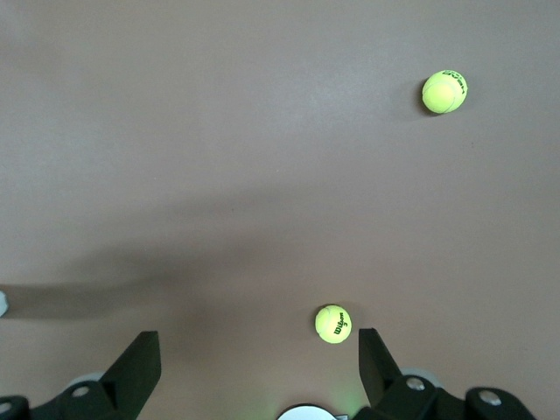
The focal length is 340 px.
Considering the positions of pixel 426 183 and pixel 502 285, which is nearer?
pixel 426 183

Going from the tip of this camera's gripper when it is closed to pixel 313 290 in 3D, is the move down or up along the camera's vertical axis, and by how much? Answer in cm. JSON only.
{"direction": "down", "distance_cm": 9.3}

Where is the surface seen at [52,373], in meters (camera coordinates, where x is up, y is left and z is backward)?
(-0.342, 0.484, -0.709)

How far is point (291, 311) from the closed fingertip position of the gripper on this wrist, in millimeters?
525

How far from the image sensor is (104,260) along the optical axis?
2.144ft

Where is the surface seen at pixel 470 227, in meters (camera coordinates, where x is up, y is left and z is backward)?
(-0.031, -0.350, -0.626)

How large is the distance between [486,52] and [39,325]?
0.983m

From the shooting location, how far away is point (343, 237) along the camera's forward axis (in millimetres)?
635

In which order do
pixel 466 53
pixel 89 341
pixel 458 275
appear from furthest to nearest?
pixel 89 341 → pixel 458 275 → pixel 466 53

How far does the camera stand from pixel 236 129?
59.6 centimetres

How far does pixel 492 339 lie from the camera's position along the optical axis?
67.4 centimetres

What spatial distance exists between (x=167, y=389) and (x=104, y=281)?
269 mm

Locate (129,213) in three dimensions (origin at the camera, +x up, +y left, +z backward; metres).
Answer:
(-0.005, 0.287, -0.633)

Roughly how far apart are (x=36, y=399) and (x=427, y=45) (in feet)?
3.414

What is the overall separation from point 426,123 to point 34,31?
2.253 ft

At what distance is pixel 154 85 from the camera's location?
1.911ft

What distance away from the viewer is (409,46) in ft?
1.842

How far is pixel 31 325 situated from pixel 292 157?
631mm

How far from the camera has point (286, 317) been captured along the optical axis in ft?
2.207

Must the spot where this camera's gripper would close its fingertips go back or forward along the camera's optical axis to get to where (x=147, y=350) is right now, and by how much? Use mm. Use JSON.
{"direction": "back", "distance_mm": 22}

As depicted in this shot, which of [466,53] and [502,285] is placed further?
[502,285]

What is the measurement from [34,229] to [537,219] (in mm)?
946

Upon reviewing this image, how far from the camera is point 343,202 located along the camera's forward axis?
62.1cm

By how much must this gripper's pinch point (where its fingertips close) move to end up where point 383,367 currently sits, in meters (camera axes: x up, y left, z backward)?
(0.006, -0.046, 0.047)

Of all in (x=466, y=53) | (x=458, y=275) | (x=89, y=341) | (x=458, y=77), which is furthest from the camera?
(x=89, y=341)

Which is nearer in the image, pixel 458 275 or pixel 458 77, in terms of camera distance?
pixel 458 77

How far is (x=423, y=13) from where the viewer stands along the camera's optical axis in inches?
21.66
